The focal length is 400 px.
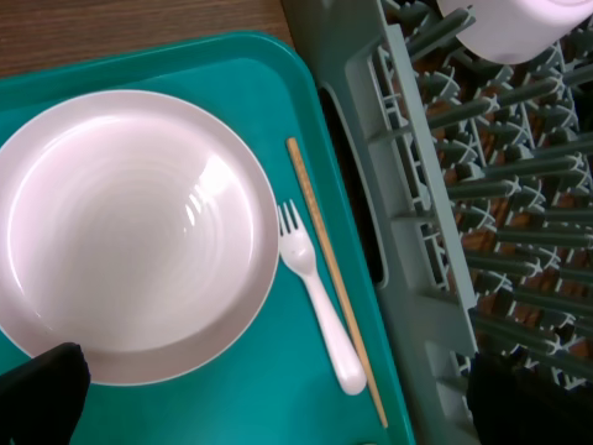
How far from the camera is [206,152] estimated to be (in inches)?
10.67

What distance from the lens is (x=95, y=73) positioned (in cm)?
25.0

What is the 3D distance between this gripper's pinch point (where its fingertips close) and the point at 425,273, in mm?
189

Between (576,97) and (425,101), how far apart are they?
0.152 m

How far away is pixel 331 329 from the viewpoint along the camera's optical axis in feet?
0.988

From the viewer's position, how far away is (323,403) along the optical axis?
1.014 feet

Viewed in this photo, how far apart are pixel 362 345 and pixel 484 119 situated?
206mm

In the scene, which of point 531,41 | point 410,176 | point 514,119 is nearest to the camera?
point 410,176

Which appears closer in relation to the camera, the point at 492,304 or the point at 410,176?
the point at 410,176

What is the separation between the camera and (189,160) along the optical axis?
0.270 meters

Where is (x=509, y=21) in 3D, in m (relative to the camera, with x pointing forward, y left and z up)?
(0.256, -0.133, 0.126)

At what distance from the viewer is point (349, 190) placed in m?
0.299

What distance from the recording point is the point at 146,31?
26.9cm

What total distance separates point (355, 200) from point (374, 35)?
0.382 ft

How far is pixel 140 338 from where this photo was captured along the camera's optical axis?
0.865 ft

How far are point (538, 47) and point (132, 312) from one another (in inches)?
12.94

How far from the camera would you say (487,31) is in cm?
26.7

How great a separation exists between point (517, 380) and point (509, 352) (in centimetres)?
29.2

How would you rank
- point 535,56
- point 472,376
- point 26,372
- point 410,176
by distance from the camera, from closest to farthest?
point 26,372 → point 472,376 → point 410,176 → point 535,56

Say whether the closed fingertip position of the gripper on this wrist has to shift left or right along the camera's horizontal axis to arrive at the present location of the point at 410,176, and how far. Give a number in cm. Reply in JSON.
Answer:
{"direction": "right", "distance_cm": 7.5}

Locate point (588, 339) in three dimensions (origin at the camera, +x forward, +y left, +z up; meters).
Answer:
(0.370, -0.263, -0.105)

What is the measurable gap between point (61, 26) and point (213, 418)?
0.940 ft

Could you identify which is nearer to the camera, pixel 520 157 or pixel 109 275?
pixel 109 275

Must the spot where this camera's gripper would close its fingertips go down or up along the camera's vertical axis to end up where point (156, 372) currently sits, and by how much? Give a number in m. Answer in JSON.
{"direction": "down", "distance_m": 0.063}

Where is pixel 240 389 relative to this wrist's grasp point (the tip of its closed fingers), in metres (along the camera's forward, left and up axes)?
(0.195, 0.036, -0.088)

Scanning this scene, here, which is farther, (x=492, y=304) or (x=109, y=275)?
(x=492, y=304)

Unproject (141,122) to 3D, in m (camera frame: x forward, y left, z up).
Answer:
(0.258, 0.102, 0.065)
